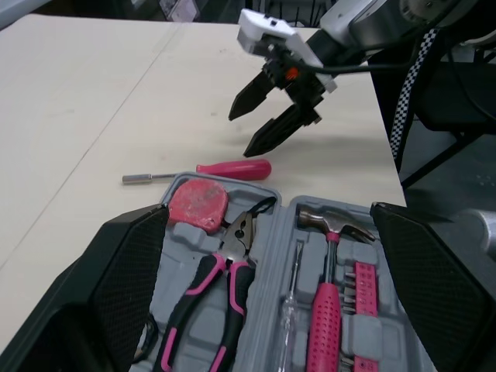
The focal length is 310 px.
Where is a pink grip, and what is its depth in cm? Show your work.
Position in the image: (322, 358)
Edge pixels: (311, 327), (340, 328)
Size in pixels = √((340 - 311)² + (328 - 327)²) = 29 px
Physical size ≈ 2.1 cm
Depth = focal length × physical size / size in pixels = 310 × 2.1 / 29 = 22.4 cm
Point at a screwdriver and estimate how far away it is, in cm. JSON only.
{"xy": [243, 170], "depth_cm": 34.0}
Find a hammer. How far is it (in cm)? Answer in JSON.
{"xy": [335, 222], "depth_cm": 29.0}
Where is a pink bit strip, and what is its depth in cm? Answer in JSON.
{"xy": [219, 266], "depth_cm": 25.6}
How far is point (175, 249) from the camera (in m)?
0.277
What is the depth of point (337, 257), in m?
0.269
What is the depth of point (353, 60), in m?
0.300
